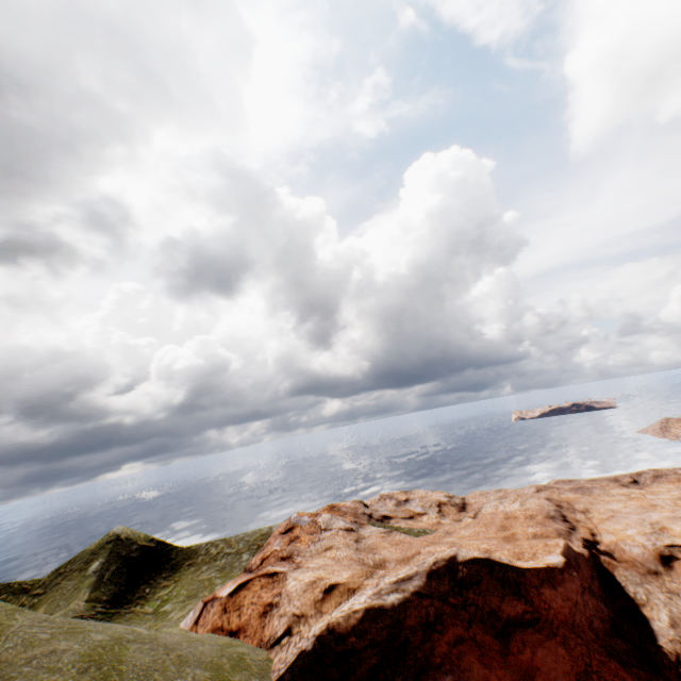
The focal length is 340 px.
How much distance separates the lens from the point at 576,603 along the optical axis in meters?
17.5

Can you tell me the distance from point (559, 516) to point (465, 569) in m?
22.7

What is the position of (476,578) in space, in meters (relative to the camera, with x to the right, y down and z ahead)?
(6.49, 11.37, 16.28)

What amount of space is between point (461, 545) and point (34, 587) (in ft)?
105

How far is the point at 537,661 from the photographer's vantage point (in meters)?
15.2

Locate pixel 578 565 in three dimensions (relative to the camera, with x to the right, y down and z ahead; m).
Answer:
(15.15, 14.33, 21.69)

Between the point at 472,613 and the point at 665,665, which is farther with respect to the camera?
the point at 665,665

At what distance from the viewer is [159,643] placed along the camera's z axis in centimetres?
1208

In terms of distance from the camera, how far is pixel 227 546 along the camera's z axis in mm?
28906

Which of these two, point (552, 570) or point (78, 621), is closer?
point (78, 621)

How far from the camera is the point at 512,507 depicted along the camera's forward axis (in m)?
38.2

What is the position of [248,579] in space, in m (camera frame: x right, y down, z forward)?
(-4.93, 12.79, 18.23)

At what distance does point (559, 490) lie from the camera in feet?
135

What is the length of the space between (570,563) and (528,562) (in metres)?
4.15

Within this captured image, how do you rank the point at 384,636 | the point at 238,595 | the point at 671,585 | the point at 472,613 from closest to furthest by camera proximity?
1. the point at 384,636
2. the point at 472,613
3. the point at 238,595
4. the point at 671,585

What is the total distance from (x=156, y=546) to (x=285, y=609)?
18658mm

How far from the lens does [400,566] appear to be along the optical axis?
68.9 feet

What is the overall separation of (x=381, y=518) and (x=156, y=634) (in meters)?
24.9

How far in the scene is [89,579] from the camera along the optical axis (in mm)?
24266

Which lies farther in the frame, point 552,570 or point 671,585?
point 671,585

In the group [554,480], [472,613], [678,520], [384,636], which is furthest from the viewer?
[554,480]

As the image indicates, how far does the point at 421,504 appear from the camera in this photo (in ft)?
134

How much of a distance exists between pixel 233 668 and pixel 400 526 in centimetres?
2380
